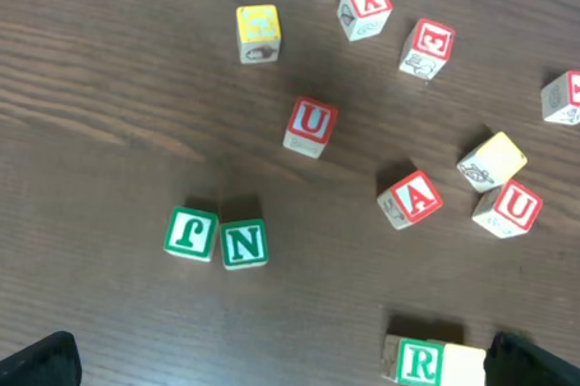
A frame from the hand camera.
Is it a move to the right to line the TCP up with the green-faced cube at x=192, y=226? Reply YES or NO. NO
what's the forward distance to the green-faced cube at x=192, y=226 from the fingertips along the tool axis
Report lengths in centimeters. ~16.9 cm
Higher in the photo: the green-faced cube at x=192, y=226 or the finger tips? the green-faced cube at x=192, y=226
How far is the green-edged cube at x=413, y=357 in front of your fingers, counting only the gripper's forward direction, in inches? ~5.1 in
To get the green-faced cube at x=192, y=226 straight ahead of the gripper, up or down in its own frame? down
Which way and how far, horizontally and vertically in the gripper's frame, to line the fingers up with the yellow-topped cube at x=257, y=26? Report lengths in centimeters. 1.6 cm left, 5.9 cm up
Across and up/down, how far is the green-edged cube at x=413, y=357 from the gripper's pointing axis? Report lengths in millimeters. 88 mm right, 133 mm down
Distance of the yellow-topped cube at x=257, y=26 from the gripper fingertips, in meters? ~0.274 m
